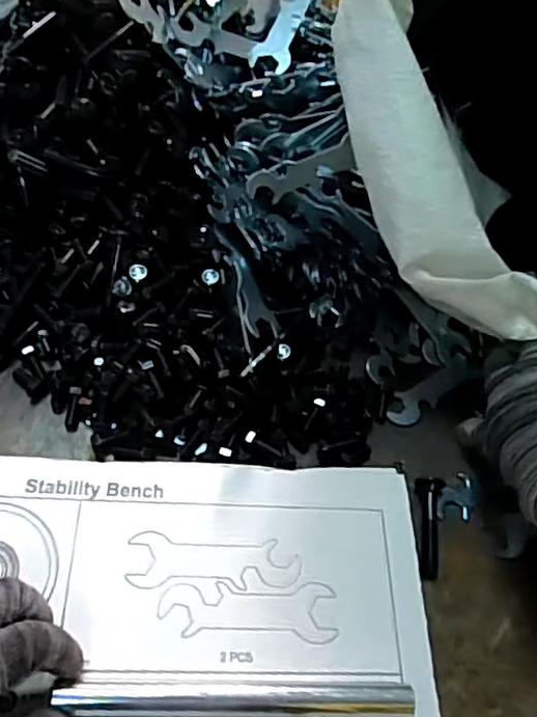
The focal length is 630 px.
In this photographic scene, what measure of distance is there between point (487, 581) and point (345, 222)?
0.251 m

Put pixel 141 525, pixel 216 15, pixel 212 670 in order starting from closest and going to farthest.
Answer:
pixel 212 670 → pixel 141 525 → pixel 216 15

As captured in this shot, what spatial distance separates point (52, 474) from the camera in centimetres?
36.5

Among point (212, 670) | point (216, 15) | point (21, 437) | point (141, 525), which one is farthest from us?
point (216, 15)

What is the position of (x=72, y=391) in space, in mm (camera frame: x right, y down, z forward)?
(-124, 21, 396)

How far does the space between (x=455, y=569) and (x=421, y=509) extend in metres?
0.039

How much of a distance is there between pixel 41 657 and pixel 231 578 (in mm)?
106

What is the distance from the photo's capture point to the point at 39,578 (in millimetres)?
334

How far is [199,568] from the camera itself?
349 mm

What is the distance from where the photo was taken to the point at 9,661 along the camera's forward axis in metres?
0.270

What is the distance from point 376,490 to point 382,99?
0.228 metres

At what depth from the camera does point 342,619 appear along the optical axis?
346 millimetres

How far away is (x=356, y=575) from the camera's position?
1.178ft

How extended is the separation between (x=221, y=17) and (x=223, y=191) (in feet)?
0.400

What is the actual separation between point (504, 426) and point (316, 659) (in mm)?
164

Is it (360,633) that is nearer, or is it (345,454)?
(360,633)

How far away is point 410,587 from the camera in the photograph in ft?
1.174

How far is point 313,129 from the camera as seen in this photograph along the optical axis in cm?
43.8

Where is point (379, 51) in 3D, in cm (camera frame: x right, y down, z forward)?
(6.1, -16.9, 34.9)

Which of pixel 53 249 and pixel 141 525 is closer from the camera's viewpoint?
pixel 141 525

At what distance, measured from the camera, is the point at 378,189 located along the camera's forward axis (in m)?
0.377

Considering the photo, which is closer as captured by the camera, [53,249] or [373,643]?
[373,643]

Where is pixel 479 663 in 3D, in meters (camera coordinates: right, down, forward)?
(0.118, 0.171, 0.363)
